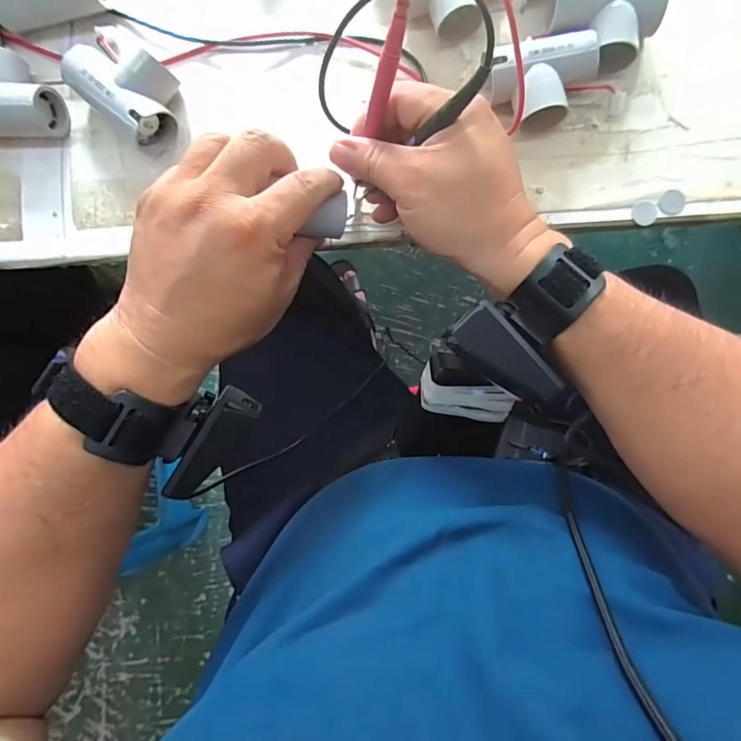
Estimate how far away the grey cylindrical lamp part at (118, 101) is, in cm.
32.0
